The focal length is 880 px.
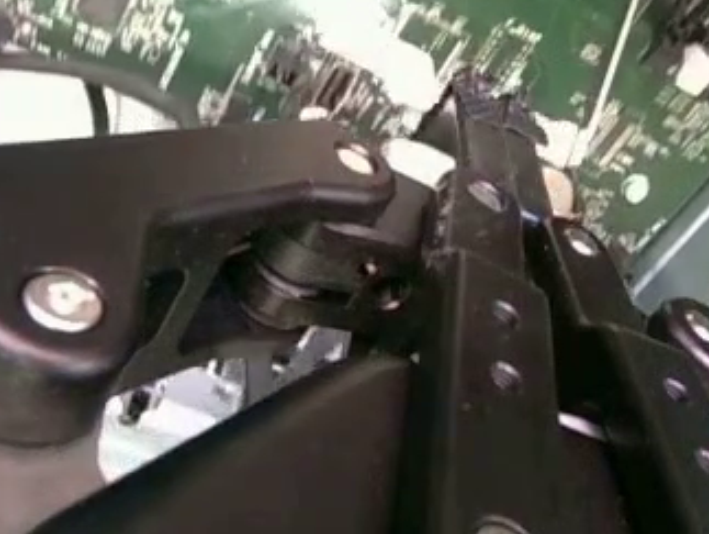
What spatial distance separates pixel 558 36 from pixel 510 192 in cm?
9.3

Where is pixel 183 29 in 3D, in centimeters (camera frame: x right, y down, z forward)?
(-4.2, -5.9, 21.6)

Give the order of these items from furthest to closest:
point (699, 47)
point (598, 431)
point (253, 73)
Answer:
point (253, 73), point (699, 47), point (598, 431)

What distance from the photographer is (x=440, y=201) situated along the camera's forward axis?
0.392ft

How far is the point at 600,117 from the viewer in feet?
0.735

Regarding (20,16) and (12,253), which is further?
(20,16)

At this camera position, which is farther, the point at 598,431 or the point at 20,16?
the point at 20,16

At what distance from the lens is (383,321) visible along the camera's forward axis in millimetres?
110

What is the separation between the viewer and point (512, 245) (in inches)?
4.49

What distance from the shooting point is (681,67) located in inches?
7.87

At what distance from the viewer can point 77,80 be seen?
0.239 metres

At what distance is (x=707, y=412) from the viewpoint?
9.3 cm

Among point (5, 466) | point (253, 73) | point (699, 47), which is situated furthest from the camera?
point (253, 73)

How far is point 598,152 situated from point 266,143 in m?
0.147

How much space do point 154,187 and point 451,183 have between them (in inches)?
1.82

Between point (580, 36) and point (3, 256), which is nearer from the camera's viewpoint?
point (3, 256)

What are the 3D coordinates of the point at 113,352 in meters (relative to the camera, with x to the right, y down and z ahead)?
(-0.019, 0.007, 0.071)

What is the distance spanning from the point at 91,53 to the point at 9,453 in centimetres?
17.0

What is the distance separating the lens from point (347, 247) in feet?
0.359

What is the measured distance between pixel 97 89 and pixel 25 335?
7.05 inches

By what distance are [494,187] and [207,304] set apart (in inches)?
1.77

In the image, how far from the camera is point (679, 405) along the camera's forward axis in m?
0.091

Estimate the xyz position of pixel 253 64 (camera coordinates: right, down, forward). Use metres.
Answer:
(-0.026, -0.052, 0.221)
